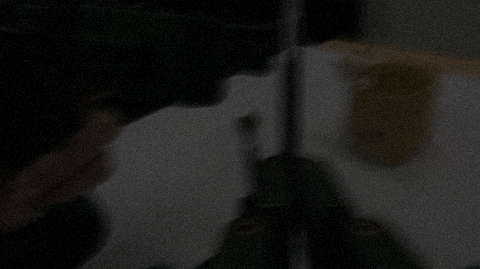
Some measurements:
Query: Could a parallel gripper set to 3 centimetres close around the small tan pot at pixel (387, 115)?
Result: no
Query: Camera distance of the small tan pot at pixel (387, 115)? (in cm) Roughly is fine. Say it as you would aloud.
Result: twenty-six centimetres
